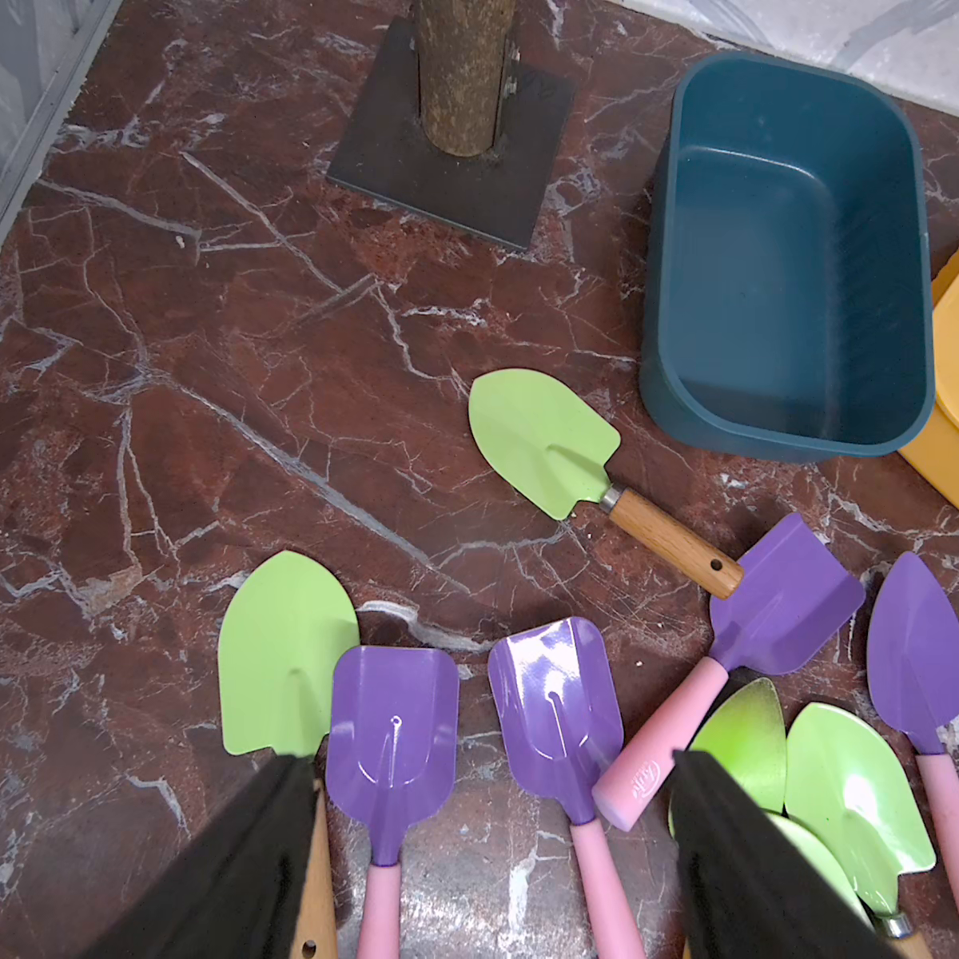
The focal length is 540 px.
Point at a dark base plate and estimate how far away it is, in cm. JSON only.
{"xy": [483, 194], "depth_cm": 37.6}
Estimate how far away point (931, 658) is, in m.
0.340
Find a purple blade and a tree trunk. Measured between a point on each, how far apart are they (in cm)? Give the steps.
Purple blade: pixel (552, 684), depth ≈ 29.6 cm
Tree trunk: pixel (478, 41), depth ≈ 30.1 cm
Gap across the image ≈ 33.8 cm
Depth gap = 30.1 - 29.6 = 0.5 cm
Total distance = sqrt(gap across the image^2 + depth gap^2) = sqrt(33.8^2 + 0.5^2) = 33.8 cm
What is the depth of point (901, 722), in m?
0.332
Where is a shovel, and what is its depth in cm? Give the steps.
Location: (392, 687)
Edges: (334, 801), (442, 805)
Apparent span = sqrt((442 - 334)^2 + (805 - 801)^2) = 108 px
Actual span ≈ 5.7 cm
Depth = focal length * actual span / apparent span = 540 * 5.7 / 108 = 28.5 cm
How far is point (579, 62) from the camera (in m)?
0.414
